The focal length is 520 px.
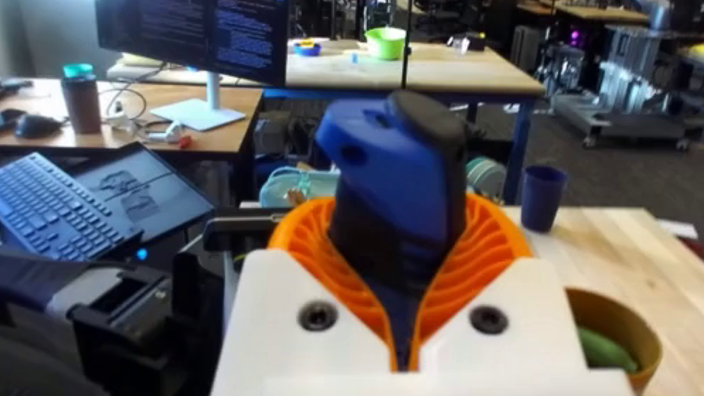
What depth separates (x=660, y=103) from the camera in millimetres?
3783

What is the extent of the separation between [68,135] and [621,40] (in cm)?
379.0

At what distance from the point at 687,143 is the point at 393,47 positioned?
251.5 cm

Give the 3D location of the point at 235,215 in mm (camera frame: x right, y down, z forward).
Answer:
(-63, 9, 288)

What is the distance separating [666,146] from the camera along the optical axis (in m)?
3.550

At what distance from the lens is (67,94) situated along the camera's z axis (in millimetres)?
1379

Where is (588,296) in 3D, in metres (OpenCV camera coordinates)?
(0.262, 0.109, 0.561)

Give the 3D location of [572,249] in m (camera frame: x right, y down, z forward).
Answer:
(0.346, 0.081, 0.792)

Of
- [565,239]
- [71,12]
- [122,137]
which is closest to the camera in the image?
[565,239]

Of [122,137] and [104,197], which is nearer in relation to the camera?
[104,197]

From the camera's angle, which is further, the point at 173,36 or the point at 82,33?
the point at 82,33

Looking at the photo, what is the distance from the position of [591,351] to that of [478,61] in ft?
6.835

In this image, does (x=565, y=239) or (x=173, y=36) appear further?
(x=173, y=36)

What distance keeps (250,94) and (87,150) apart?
589mm

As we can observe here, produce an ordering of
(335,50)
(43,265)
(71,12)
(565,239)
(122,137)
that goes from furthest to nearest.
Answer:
1. (71,12)
2. (335,50)
3. (122,137)
4. (565,239)
5. (43,265)

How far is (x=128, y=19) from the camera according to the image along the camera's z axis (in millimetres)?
1458

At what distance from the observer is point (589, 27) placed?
409.2 cm

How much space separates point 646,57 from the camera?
3624mm

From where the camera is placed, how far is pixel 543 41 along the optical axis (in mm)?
4332

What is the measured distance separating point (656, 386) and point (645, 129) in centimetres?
347.9

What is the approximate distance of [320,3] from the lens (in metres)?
3.614

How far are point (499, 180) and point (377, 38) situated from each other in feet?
4.407

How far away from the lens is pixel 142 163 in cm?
96.2
